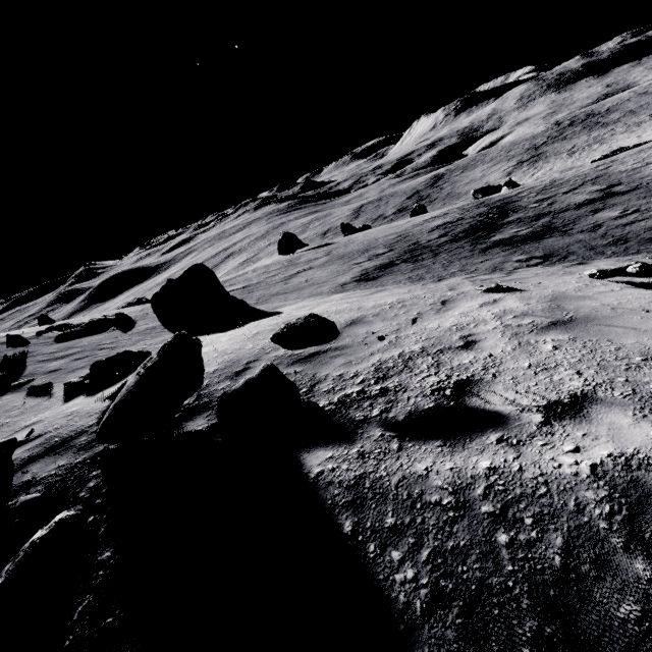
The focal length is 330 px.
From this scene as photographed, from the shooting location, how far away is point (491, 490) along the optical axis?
2.49 meters

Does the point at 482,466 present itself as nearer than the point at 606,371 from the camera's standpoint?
Yes

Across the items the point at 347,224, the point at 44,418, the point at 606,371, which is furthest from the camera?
the point at 347,224

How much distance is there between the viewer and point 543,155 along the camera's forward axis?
57.3 metres

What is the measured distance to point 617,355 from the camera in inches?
150

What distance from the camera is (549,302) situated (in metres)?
6.18

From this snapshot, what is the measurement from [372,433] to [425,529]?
114cm

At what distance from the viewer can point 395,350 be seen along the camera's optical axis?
562 centimetres

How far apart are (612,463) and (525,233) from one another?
49.0 ft

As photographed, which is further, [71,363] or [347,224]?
[347,224]

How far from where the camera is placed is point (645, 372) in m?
3.38

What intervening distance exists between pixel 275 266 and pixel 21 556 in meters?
21.9

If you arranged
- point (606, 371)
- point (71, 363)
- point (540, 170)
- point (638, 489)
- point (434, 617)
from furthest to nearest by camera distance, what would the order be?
point (540, 170) → point (71, 363) → point (606, 371) → point (638, 489) → point (434, 617)

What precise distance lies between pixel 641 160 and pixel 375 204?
59236 mm

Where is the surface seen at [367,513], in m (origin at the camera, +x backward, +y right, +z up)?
(-2.66, 0.34, -1.53)

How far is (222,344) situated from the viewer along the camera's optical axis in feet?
27.5

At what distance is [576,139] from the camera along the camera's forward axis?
58.0 meters

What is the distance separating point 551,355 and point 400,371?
1.89 meters

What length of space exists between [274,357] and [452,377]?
3.70 meters

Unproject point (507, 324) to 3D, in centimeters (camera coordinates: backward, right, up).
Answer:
(-546, 305, 3)

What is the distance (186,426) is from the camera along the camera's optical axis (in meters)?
4.87

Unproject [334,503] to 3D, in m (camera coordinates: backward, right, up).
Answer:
(-2.82, 0.07, -1.54)

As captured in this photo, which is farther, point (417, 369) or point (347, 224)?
point (347, 224)
